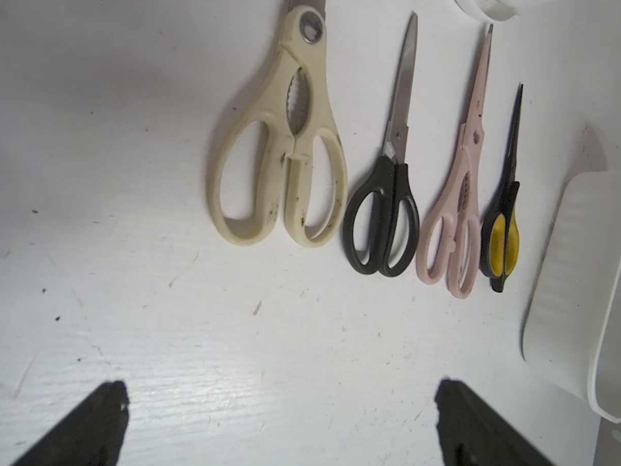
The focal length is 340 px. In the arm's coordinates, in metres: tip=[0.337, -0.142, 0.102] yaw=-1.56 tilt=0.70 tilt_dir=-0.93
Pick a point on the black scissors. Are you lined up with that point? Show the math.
Black scissors: at (498, 233)
Where the gripper would land, going straight down: (182, 297)
Gap right in the picture ≈ 0.279 m
Gap up in the picture ≈ 0.005 m
Picture right, in the arm's axes = (cos(yaw), sin(yaw)) = (cos(-1.56), sin(-1.56)) = (0.011, -1.000)
Picture up, in the arm's axes = (-sin(yaw), cos(yaw)) = (1.000, 0.011)
Move = gap right · picture right + gap up · picture up = 0.279 · (0.011, -1.000) + 0.005 · (1.000, 0.011) = (0.008, -0.279) m
New position = tip + move = (0.337, -0.142) + (0.008, -0.279) = (0.345, -0.421) m
Distance to move = √(0.008² + (-0.279)²) = 0.279 m
Lined up (within 0.02 m)? 0.279 ≥ 0.02, so no
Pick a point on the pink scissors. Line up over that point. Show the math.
Pink scissors: at (454, 212)
Where the gripper would land, going straight down: (182, 297)
Gap right in the picture ≈ 0.213 m
Gap up in the picture ≈ 0.028 m
Picture right, in the arm's axes = (cos(yaw), sin(yaw)) = (cos(-1.56), sin(-1.56)) = (0.011, -1.000)
Picture up, in the arm's axes = (-sin(yaw), cos(yaw)) = (1.000, 0.011)
Move = gap right · picture right + gap up · picture up = 0.213 · (0.011, -1.000) + 0.028 · (1.000, 0.011) = (0.030, -0.213) m
New position = tip + move = (0.337, -0.142) + (0.030, -0.213) = (0.367, -0.355) m
Distance to move = √(0.030² + (-0.213)²) = 0.215 m
Lined up already (within 0.02 m)? 0.215 ≥ 0.02, so no
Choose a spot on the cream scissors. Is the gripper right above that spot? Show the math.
Cream scissors: at (301, 56)
Where the gripper would land, going straight down: (182, 297)
Gap right in the picture ≈ 0.061 m
Gap up in the picture ≈ 0.114 m
Picture right, in the arm's axes = (cos(yaw), sin(yaw)) = (cos(-1.56), sin(-1.56)) = (0.011, -1.000)
Picture up, in the arm's axes = (-sin(yaw), cos(yaw)) = (1.000, 0.011)
Move = gap right · picture right + gap up · picture up = 0.061 · (0.011, -1.000) + 0.114 · (1.000, 0.011) = (0.115, -0.060) m
New position = tip + move = (0.337, -0.142) + (0.115, -0.060) = (0.452, -0.202) m
Distance to move = √(0.115² + (-0.060)²) = 0.130 m
Lined up (within 0.02 m)? 0.130 ≥ 0.02, so no
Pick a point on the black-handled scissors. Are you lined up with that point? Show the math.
Black-handled scissors: at (386, 186)
Where the gripper would land, going straight down: (182, 297)
Gap right in the picture ≈ 0.133 m
Gap up in the picture ≈ 0.049 m
Picture right, in the arm's axes = (cos(yaw), sin(yaw)) = (cos(-1.56), sin(-1.56)) = (0.011, -1.000)
Picture up, in the arm's axes = (-sin(yaw), cos(yaw)) = (1.000, 0.011)
Move = gap right · picture right + gap up · picture up = 0.133 · (0.011, -1.000) + 0.049 · (1.000, 0.011) = (0.050, -0.132) m
New position = tip + move = (0.337, -0.142) + (0.050, -0.132) = (0.387, -0.274) m
Distance to move = √(0.050² + (-0.132)²) = 0.141 m
Lined up (within 0.02 m)? 0.141 ≥ 0.02, so no
